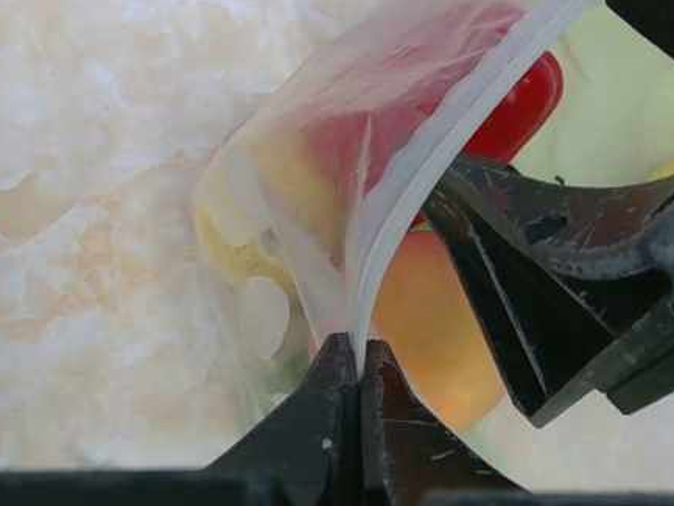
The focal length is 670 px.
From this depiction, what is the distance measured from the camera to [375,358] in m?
0.128

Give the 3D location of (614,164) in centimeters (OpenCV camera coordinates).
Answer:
(19.5, -6.2, 46.8)

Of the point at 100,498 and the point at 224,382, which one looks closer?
the point at 100,498

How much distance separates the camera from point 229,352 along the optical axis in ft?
1.100

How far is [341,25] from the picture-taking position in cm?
40.5

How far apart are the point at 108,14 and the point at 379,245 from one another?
0.282 meters

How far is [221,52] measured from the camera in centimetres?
37.1

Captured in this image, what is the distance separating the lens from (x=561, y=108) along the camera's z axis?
459mm

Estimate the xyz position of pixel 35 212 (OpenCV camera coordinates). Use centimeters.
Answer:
(-14.0, -1.9, 31.5)

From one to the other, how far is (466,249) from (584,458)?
29.0cm

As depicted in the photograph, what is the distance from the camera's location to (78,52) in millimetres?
340

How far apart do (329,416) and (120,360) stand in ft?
0.791

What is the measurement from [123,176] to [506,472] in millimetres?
265

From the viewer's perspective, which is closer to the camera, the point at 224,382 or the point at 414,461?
the point at 414,461

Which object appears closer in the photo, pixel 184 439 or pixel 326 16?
pixel 184 439

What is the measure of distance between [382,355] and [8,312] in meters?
0.231

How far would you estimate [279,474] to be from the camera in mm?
76

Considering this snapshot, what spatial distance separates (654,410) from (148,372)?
32.4 centimetres

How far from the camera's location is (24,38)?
33.1 cm

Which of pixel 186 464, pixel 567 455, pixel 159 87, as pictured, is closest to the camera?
pixel 186 464

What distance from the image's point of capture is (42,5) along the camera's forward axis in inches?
13.32

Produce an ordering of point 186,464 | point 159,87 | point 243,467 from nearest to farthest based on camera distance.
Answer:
point 243,467
point 186,464
point 159,87

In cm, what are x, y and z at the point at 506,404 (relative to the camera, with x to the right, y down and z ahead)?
(10.0, 8.9, 39.2)
